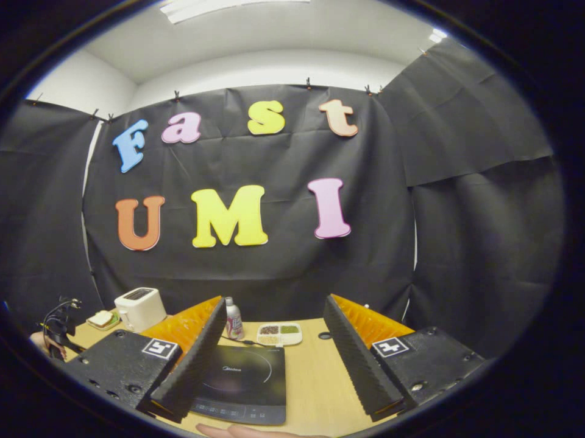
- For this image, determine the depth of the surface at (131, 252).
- Approx. 72 centimeters
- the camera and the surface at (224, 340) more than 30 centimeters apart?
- Yes
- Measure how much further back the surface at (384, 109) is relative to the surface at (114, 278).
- Approx. 27 centimeters
